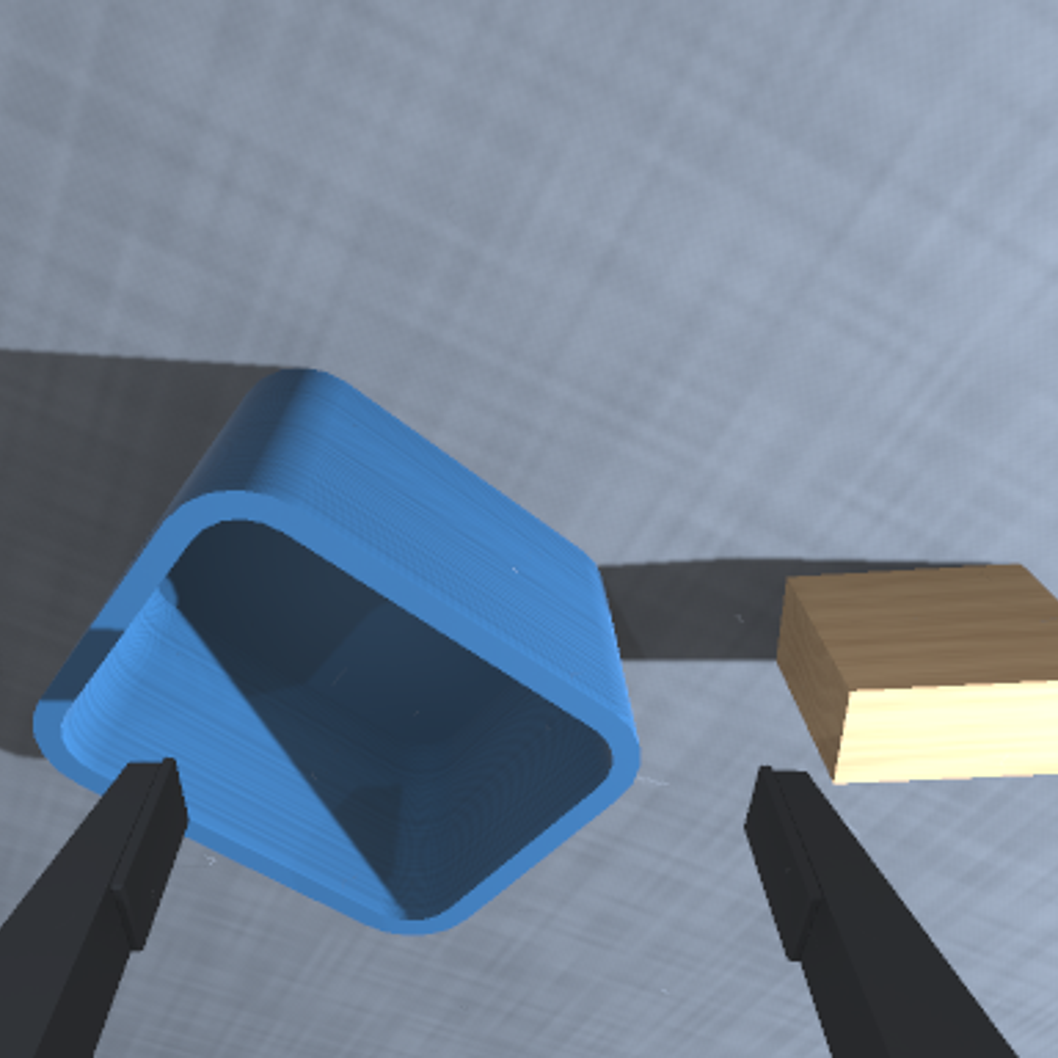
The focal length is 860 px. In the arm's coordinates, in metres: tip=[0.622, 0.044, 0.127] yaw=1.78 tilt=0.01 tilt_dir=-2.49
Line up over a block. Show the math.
Block: pixel (946, 676)
Where the gripper would land: (471, 528)
Offset right in the picture ≈ 0.096 m
Offset up in the picture ≈ -0.012 m
Picture right, in the arm's axes = (cos(yaw), sin(yaw)) = (cos(1.78), sin(1.78)) = (-0.208, 0.978)
Picture up, in the arm's axes = (-sin(yaw), cos(yaw)) = (-0.978, -0.208)
Move = offset right * picture right + offset up * picture up = 0.096 * (-0.208, 0.978) + (-0.012) * (-0.978, -0.208) = (-0.008, 0.096) m
Goal = tip + move = (0.622, 0.044) + (-0.008, 0.096) = (0.614, 0.140) m
Distance to move = sqrt((-0.008)^2 + 0.096^2) = 0.096 m
Lined up before moving (within 0.02 m)? 0.096 >= 0.02, so no
